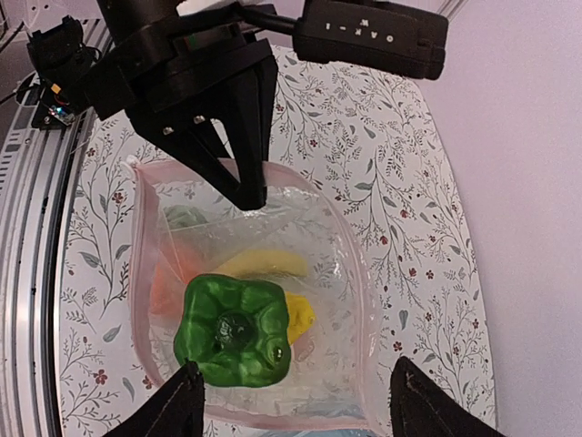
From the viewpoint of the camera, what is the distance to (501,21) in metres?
0.448

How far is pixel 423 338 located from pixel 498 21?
0.637 meters

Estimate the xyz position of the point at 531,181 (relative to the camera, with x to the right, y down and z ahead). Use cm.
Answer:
(42.6, -6.2, 43.6)

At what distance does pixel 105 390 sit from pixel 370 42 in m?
0.412

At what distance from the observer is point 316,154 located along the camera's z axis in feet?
1.691

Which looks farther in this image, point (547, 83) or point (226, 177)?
point (547, 83)

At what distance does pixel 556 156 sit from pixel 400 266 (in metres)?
0.340

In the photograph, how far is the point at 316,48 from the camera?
96 mm

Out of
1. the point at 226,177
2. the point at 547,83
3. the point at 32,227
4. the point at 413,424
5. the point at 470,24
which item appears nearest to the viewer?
the point at 413,424

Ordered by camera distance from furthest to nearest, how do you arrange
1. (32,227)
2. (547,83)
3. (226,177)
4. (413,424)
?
(547,83) → (32,227) → (226,177) → (413,424)

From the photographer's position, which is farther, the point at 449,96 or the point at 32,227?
the point at 449,96

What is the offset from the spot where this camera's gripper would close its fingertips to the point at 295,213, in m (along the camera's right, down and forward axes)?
(0.000, -0.054, 0.078)

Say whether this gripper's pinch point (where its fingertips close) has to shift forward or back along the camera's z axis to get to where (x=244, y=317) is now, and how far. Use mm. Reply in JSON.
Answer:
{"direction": "forward", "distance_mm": 84}

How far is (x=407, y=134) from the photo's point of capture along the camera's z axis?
62.1cm

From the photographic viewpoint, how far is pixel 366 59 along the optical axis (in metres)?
0.093

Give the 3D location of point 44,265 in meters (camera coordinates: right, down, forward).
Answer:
(-0.325, 0.064, 0.312)

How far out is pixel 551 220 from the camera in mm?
397

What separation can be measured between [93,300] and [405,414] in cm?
37.5

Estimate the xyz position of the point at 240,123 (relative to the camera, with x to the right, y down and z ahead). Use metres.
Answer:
(-0.022, -0.039, 0.125)

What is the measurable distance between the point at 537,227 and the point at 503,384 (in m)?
0.310

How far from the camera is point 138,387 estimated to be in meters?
0.300

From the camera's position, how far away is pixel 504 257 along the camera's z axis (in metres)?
0.491

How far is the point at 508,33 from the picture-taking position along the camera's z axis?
0.439 m

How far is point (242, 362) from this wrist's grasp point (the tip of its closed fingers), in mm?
85

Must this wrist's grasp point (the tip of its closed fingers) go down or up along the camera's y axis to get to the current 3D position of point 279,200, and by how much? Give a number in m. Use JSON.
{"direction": "up", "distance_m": 0.061}

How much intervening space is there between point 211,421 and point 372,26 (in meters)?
0.398

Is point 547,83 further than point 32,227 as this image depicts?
Yes
